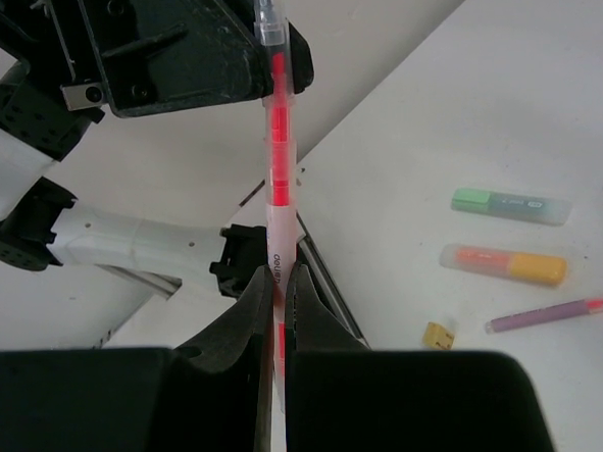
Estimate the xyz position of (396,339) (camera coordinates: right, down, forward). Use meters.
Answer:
(0.100, 0.120, 0.427)

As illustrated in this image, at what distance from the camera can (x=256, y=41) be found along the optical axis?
0.108 m

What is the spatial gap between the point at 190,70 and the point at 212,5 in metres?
0.024

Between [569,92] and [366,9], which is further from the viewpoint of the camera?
[366,9]

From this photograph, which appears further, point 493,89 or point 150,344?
point 150,344

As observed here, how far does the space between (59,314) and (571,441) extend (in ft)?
2.776

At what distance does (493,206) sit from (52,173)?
64.8cm

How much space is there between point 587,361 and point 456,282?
5.15 inches

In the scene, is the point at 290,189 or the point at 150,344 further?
the point at 150,344

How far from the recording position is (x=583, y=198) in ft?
1.226

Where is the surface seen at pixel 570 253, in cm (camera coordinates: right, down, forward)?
(24.0, 2.5, 35.7)

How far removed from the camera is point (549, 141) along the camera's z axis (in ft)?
1.397

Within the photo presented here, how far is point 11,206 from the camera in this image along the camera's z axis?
379 millimetres

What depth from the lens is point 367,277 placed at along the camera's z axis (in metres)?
0.496

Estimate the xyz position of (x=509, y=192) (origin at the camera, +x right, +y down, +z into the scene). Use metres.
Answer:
(0.222, -0.036, 0.427)

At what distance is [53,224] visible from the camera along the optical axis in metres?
0.436

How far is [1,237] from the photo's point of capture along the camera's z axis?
1.338ft

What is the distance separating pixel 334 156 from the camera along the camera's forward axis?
67.3 cm

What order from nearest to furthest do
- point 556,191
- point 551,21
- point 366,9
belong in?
point 556,191, point 551,21, point 366,9

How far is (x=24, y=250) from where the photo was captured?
1.383 ft

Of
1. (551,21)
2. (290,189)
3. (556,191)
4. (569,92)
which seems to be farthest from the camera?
(551,21)

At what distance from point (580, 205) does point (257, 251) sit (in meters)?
0.321

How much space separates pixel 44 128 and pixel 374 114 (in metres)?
0.501
